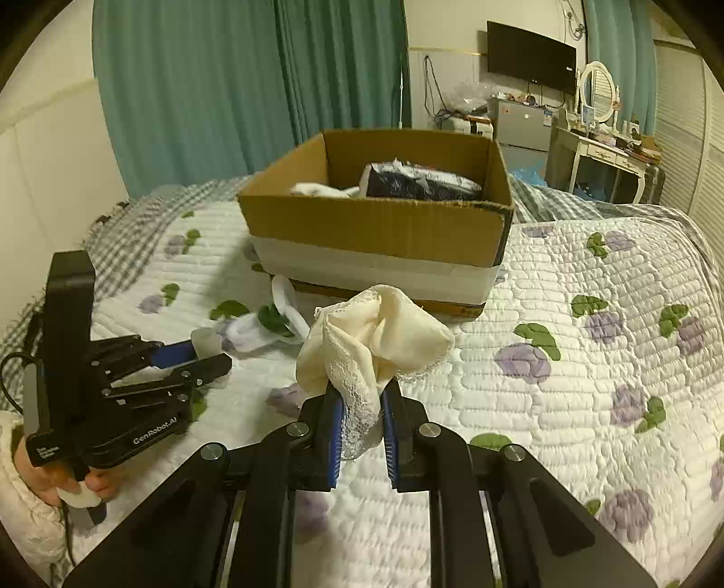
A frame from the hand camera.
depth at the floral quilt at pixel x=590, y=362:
185 mm
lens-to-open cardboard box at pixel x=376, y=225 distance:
188 mm
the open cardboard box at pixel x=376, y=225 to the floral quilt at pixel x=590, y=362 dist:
223 mm
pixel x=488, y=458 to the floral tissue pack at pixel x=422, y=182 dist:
239 mm
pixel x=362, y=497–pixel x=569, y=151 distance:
2200 mm
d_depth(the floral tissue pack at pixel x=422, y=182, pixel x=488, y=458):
185 mm
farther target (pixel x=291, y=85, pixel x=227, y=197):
pixel x=291, y=85
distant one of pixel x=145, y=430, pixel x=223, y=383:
pixel x=223, y=383
